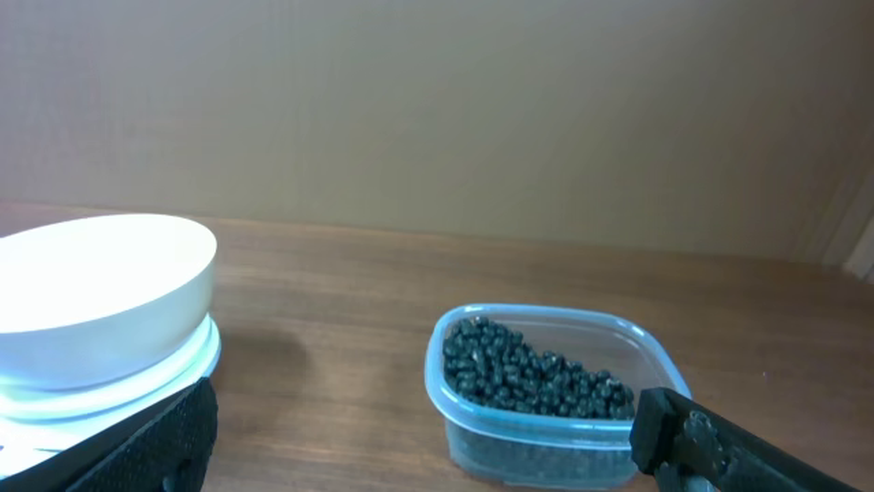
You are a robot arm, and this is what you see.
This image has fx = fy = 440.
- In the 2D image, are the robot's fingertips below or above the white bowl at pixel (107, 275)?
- Below.
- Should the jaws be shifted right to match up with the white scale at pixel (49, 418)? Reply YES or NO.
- NO.
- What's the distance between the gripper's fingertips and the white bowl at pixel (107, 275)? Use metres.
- 0.391 m.
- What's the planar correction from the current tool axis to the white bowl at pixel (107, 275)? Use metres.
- Left by 0.277 m, then down by 0.106 m.
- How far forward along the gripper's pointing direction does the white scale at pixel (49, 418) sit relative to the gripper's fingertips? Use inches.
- 5.2 in.
